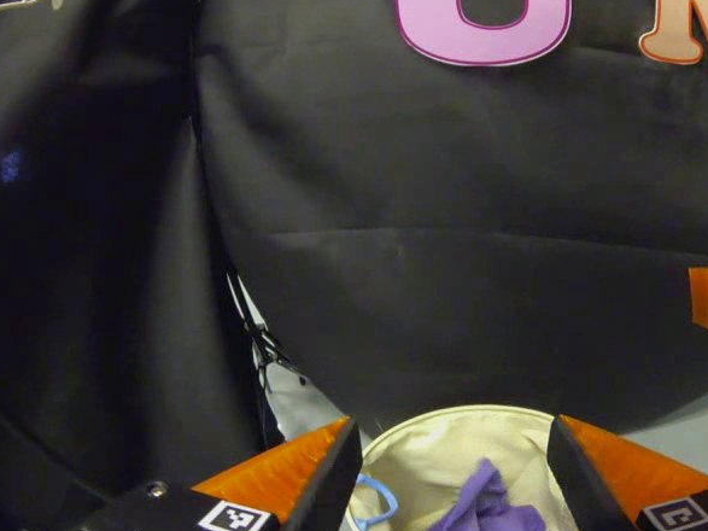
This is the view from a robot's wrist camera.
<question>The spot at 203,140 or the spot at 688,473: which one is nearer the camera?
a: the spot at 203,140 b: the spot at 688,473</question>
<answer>b</answer>
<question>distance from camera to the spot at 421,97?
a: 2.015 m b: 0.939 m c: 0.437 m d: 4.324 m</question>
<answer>c</answer>
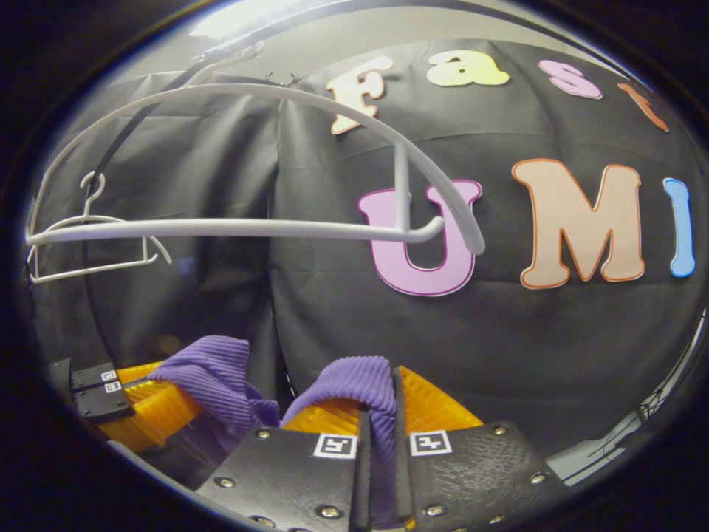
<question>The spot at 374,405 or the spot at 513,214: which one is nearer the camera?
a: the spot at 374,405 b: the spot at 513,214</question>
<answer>a</answer>
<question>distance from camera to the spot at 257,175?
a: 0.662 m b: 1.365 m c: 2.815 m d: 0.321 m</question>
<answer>a</answer>
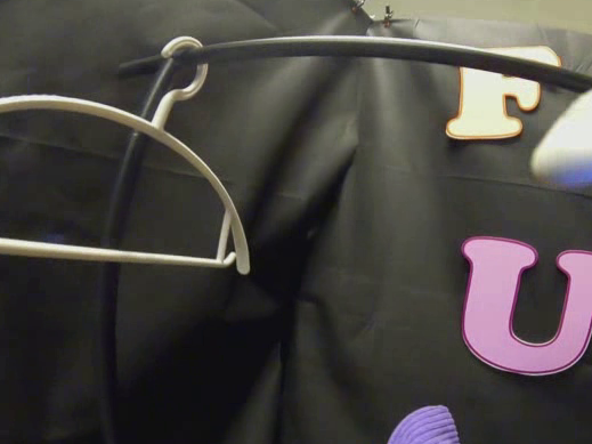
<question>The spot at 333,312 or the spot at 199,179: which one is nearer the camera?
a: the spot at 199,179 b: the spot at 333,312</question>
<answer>a</answer>
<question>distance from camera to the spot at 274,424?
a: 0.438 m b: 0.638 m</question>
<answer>b</answer>
